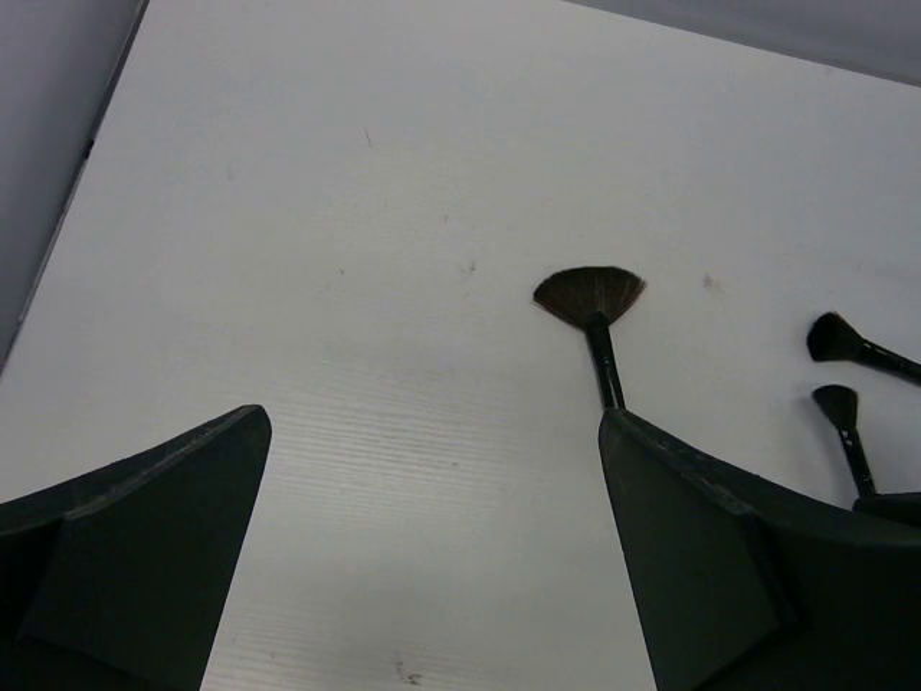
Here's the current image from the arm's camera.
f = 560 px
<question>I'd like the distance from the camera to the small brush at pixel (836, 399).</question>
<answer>The camera is separated from the small brush at pixel (836, 399) by 413 millimeters.</answer>
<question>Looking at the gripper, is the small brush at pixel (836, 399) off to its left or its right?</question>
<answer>Relative to the end effector, the small brush at pixel (836, 399) falls on the right.</answer>
